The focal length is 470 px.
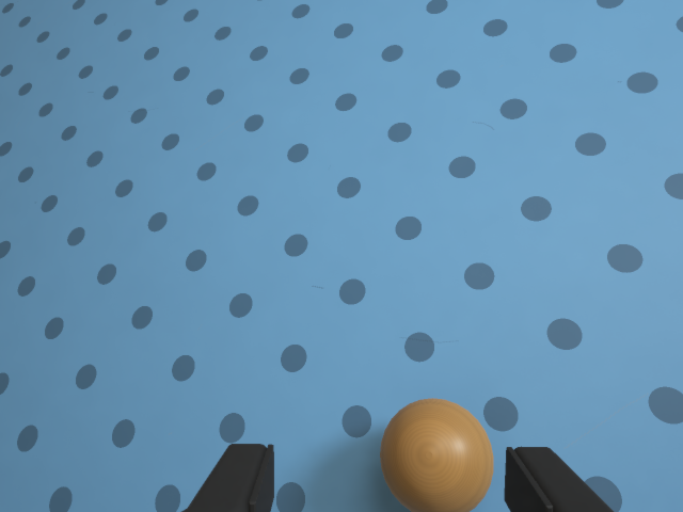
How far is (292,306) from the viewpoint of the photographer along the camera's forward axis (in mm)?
248

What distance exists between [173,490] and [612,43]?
1.069 feet

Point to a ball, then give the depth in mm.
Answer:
(437, 458), 161 mm

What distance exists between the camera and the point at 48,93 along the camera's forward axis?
392 millimetres

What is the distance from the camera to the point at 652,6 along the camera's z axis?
259mm

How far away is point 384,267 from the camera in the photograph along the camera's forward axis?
242 millimetres

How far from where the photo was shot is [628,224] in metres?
0.216

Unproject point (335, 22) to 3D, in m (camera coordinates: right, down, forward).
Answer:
(-0.004, -0.162, 0.327)

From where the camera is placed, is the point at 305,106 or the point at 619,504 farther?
the point at 305,106

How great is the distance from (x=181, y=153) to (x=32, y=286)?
131 mm

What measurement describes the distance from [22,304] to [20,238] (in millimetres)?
54

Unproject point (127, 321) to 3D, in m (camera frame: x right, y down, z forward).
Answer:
(-0.125, 0.038, 0.275)

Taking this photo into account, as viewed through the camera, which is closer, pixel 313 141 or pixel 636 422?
pixel 636 422

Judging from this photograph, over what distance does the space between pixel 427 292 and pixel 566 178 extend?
0.294 ft

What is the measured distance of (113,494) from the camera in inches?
9.24

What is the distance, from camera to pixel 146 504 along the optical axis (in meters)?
0.228

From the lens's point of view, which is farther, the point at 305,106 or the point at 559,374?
the point at 305,106

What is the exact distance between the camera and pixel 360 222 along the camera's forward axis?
25.7 centimetres
